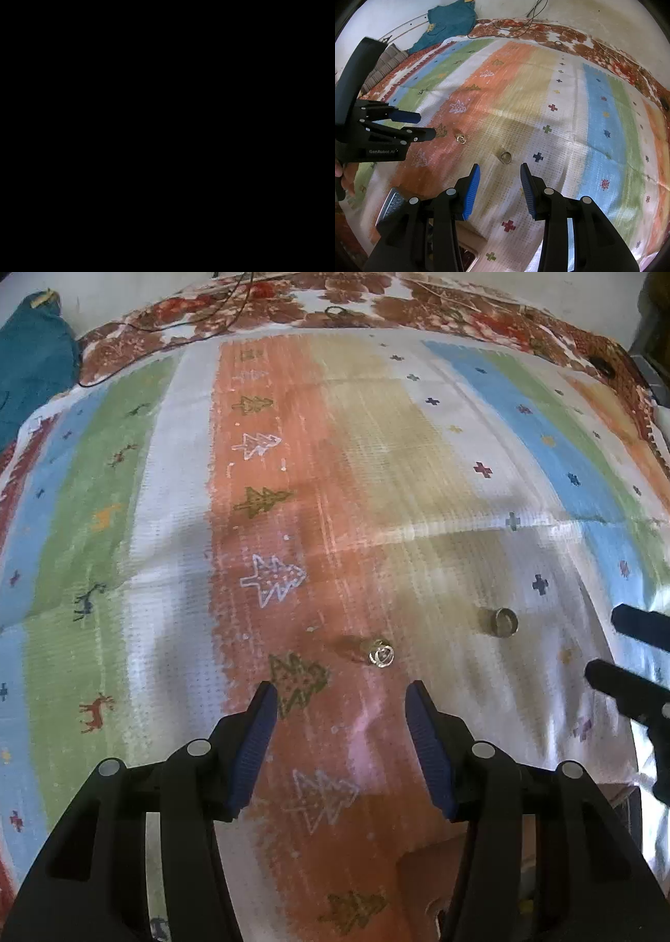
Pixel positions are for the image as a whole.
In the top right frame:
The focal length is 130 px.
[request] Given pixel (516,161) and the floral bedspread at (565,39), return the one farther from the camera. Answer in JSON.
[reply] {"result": "floral bedspread at (565,39)"}
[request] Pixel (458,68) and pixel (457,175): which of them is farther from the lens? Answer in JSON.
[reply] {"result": "pixel (458,68)"}
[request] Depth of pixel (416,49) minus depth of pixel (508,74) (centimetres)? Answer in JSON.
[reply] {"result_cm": 20.9}
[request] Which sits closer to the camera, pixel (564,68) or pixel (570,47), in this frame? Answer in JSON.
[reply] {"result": "pixel (564,68)"}
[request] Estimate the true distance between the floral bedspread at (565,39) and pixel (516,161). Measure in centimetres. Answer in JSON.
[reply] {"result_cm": 65.8}
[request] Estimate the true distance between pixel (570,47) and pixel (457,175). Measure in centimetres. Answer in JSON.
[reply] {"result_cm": 66.5}
